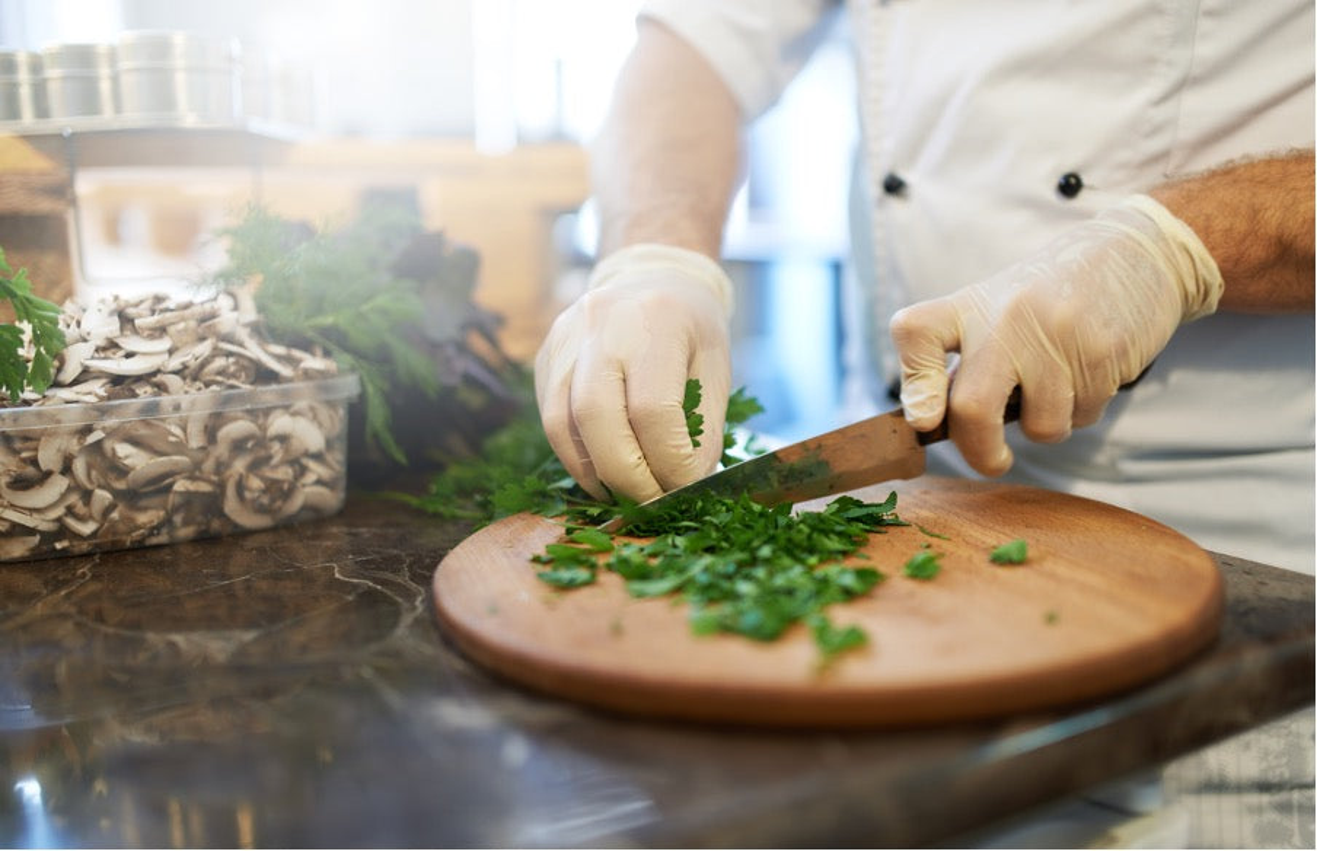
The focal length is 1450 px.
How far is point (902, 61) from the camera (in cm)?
90.4
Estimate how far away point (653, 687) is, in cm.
52.3
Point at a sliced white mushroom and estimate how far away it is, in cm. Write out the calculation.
Position in the image: (127, 363)
Endpoints: (83, 366), (168, 359)
Apparent size = √((168 - 83)² + (366 - 359)²) = 85 px
True size ≈ 4.1 cm
Distance from the camera = focal length × true size / apparent size = 1450 × 4.1 / 85 = 69.9 cm
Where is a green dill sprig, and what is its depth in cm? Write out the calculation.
Position in the image: (341, 302)
Endpoints: (254, 206), (429, 395)
Apparent size = √((429 - 254)² + (395 - 206)²) = 258 px
True size ≈ 14.4 cm
Distance from the camera = focal length × true size / apparent size = 1450 × 14.4 / 258 = 80.9 cm
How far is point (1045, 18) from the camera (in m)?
0.82
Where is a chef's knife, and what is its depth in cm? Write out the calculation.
Position in the image: (826, 462)
Endpoints: (646, 506), (1019, 416)
Apparent size = √((1019 - 646)² + (506 - 416)²) = 384 px
True size ≈ 19.1 cm
Distance from the camera = focal length × true size / apparent size = 1450 × 19.1 / 384 = 72.1 cm
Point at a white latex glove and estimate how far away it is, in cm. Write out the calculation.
Position in the image: (1055, 330)
Endpoints: (906, 417), (1201, 242)
Apparent size = √((1201 - 906)² + (417 - 242)²) = 343 px
True size ≈ 17.2 cm
Distance from the camera = focal length × true size / apparent size = 1450 × 17.2 / 343 = 72.7 cm
